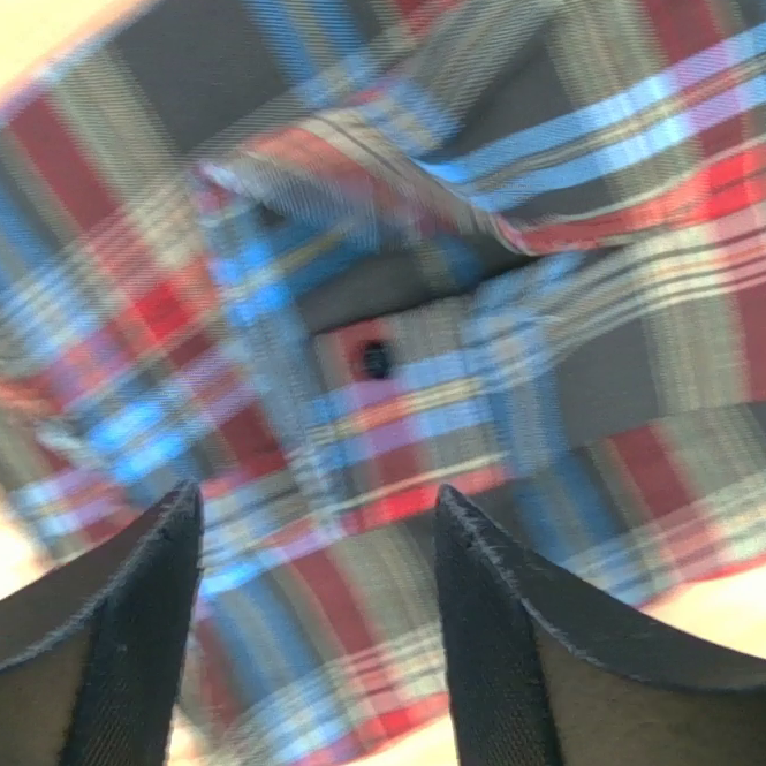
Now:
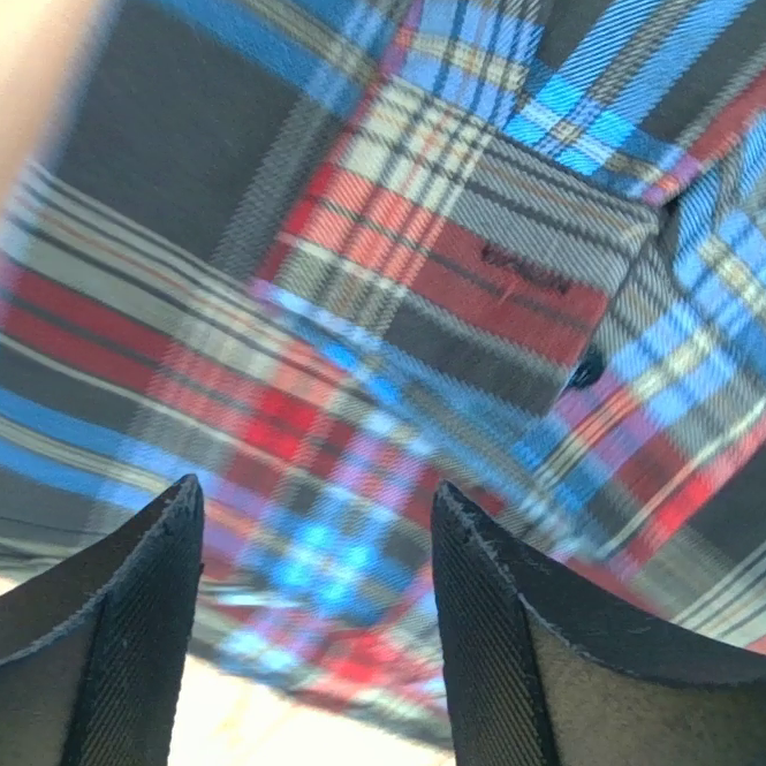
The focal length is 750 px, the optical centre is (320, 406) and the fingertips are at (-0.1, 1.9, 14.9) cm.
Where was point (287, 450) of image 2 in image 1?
[162, 329]
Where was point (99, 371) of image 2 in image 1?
[65, 197]
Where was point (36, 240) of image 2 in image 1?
[61, 82]
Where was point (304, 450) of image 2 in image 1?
[175, 336]
